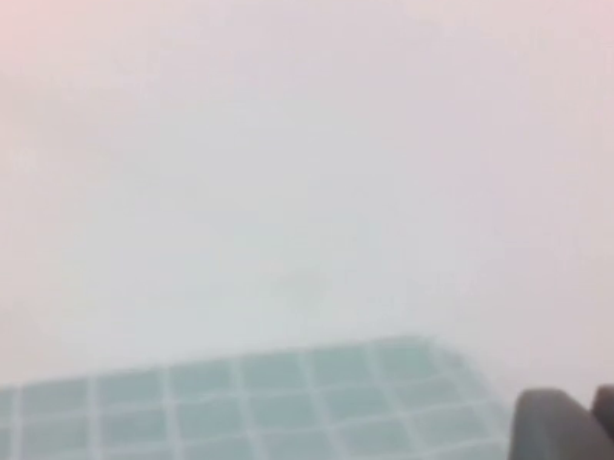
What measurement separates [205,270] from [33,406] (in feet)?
0.491

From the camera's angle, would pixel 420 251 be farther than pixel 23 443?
Yes

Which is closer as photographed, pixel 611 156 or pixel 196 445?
pixel 196 445

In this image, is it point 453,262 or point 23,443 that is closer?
point 23,443

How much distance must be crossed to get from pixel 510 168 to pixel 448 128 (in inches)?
2.25

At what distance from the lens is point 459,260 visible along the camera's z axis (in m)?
0.686

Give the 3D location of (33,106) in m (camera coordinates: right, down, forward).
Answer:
(-0.170, -0.077, 0.570)

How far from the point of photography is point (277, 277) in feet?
2.150

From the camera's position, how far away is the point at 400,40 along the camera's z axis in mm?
615

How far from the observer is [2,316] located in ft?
2.013

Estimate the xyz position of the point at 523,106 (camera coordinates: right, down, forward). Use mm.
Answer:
(145, -83, 653)

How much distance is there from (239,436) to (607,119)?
335mm

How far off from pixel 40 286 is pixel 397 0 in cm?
29.8

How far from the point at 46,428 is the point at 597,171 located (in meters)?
0.421

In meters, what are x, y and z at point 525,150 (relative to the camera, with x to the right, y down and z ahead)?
(0.150, -0.055, 0.666)

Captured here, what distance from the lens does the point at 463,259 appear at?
686 mm

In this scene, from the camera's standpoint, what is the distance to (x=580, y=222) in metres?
0.699

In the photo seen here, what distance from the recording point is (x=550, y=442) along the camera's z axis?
0.092 m

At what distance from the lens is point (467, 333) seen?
710mm

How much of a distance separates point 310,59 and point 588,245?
0.258 m

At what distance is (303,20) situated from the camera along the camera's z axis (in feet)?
1.950
